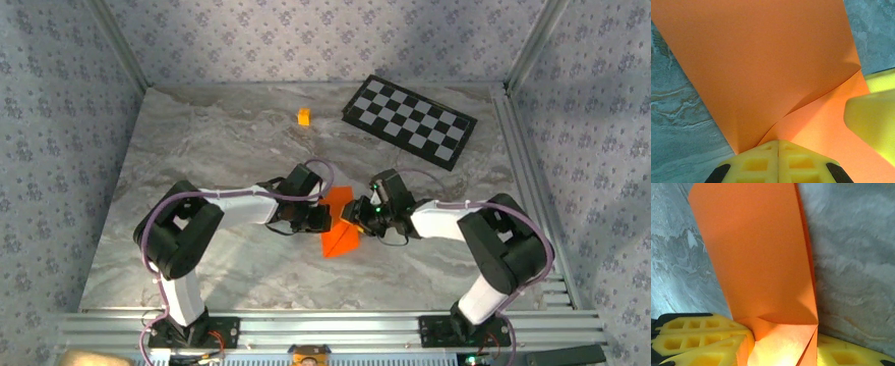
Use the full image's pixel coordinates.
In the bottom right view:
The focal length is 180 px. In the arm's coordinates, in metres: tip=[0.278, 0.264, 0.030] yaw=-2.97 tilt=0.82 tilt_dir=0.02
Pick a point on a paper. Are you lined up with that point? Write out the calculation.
Paper: at (761, 255)
Spot straight below the gripper: (792, 331)
Error right in the image ≈ -0.022 m
Error up in the image ≈ 0.041 m
Image right, in the arm's axes = (cos(yaw), sin(yaw)) = (cos(-2.97), sin(-2.97)) = (-0.985, -0.171)
Image up, in the arm's axes = (-sin(yaw), cos(yaw)) = (0.171, -0.985)
Move = error right × image right + error up × image up = -0.022 × (-0.985, -0.171) + 0.041 × (0.171, -0.985) = (0.029, -0.037) m
Goal = tip + move = (0.278, 0.264) + (0.029, -0.037) = (0.307, 0.227) m
Distance to move = √(0.029² + (-0.037)²) = 0.047 m
Lined up (within 0.02 m)? 0.047 ≥ 0.02, so no
